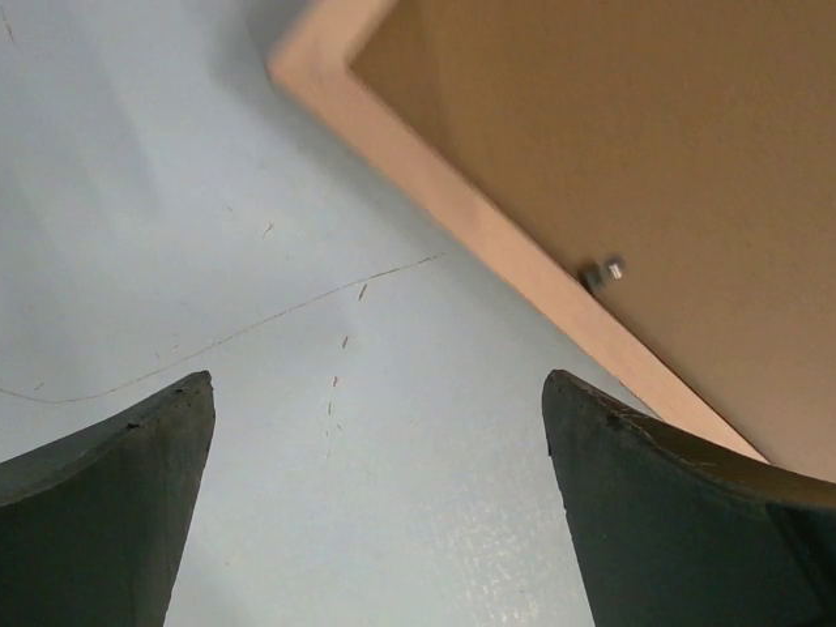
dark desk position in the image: Dark desk not visible.
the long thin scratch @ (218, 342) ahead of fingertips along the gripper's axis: 3.6cm.
